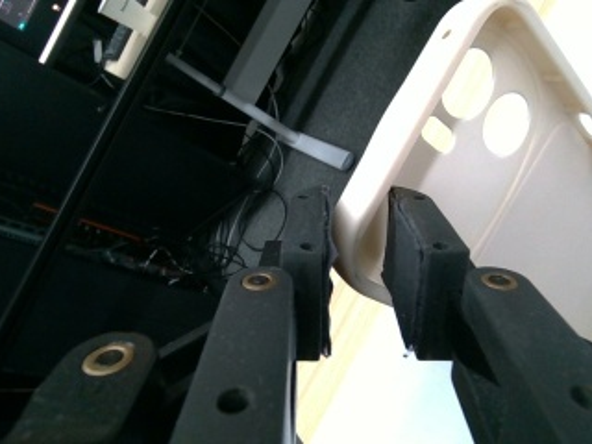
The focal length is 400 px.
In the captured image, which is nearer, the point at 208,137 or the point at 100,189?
the point at 100,189

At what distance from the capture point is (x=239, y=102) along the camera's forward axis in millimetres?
1456

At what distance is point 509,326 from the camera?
0.192ft

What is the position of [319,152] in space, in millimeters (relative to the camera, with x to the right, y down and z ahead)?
(88, -254, 1471)

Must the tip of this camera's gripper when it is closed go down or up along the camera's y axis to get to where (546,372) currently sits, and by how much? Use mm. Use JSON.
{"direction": "down", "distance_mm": 18}

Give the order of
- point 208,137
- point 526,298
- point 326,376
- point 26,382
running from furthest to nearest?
point 208,137 > point 26,382 > point 326,376 > point 526,298

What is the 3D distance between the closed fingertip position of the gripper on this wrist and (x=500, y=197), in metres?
0.045

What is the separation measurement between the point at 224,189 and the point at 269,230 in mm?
249

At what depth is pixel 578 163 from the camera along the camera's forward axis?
0.442 feet

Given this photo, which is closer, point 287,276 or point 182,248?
point 287,276

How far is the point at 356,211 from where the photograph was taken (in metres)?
0.098

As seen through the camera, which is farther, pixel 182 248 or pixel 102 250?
pixel 182 248

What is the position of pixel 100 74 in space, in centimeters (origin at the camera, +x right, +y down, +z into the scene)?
(-59.8, -45.5, 129.4)

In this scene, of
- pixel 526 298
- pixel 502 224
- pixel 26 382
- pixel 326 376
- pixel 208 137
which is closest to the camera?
pixel 526 298

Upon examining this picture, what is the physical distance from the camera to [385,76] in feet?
4.553

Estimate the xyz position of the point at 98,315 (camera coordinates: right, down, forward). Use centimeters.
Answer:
(-57.6, 27.5, 123.5)

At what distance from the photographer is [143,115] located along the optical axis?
1.483m

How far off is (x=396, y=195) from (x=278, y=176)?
5.175 feet

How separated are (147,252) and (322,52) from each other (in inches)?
44.75

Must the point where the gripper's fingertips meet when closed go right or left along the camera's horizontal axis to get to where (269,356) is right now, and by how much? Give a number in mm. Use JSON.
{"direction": "left", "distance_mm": 24}

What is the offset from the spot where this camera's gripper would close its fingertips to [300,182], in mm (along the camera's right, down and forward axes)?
(1, -153, 1422)

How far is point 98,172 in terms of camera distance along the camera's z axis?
32.10 inches

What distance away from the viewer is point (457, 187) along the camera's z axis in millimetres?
111

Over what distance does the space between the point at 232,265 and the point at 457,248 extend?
1640mm

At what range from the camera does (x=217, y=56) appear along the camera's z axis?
1492 mm

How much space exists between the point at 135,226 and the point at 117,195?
183mm

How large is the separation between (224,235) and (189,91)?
24.25 inches
